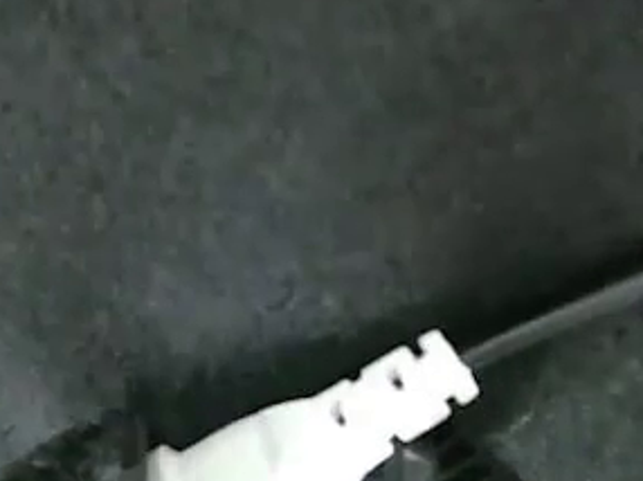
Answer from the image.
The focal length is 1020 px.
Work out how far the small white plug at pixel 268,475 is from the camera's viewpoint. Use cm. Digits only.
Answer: 10.9
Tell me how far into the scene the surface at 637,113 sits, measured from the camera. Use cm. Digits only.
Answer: 10.1
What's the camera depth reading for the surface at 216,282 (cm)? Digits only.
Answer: 10.8
